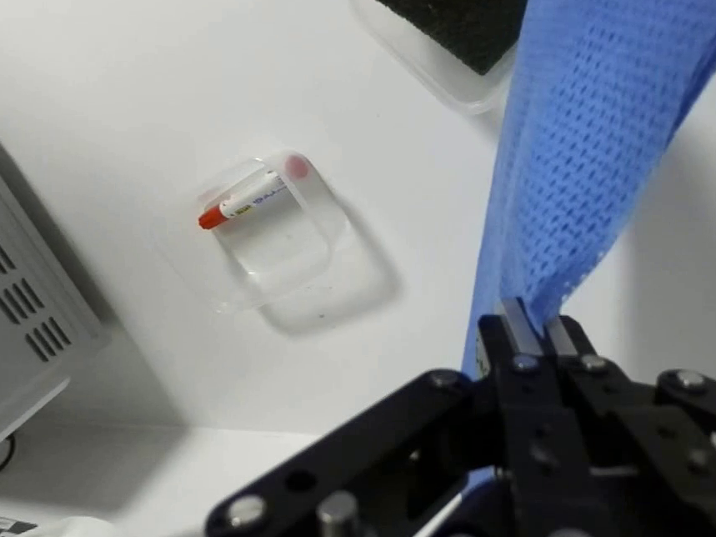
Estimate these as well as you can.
### camera-to-surface at <299, 254> minus camera-to-surface at <333, 55>?
Measured from the camera, the surface at <299, 254> sits behind the surface at <333, 55> by 12.2 centimeters.

### What's the distance to the red-capped marker from the camera position?
From where the picture was taken, the red-capped marker is about 54.7 centimeters away.

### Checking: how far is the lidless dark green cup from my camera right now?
There isn't a lidless dark green cup in this view.

